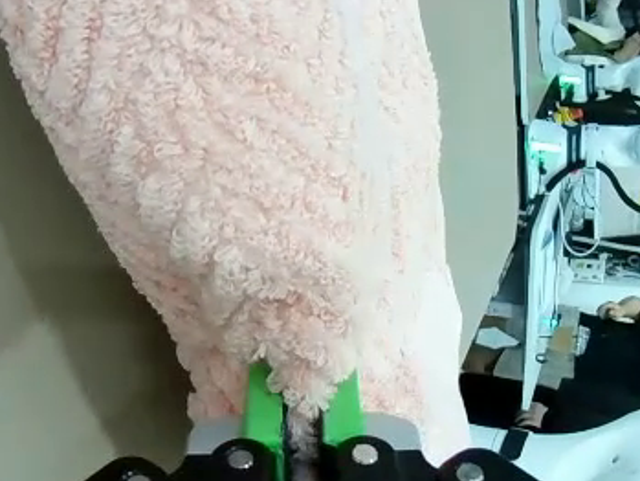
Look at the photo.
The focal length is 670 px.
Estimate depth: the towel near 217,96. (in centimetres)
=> 11.6 cm
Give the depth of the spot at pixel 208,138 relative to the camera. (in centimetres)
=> 11.7 cm
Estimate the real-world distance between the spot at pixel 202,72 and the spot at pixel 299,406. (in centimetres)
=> 6.7 cm
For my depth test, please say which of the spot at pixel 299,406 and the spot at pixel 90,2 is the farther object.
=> the spot at pixel 299,406
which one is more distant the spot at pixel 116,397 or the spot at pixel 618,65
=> the spot at pixel 618,65
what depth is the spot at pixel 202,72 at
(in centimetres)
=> 11.4 cm
